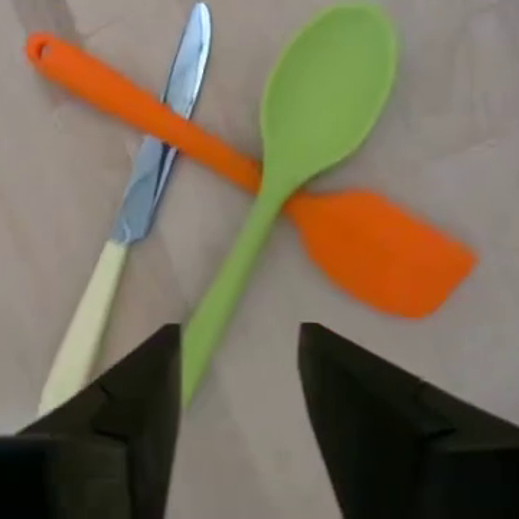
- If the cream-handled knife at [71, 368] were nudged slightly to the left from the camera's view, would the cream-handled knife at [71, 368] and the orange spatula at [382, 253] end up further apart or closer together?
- Further apart.
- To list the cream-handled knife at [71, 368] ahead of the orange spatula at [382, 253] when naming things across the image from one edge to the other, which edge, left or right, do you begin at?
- Left.
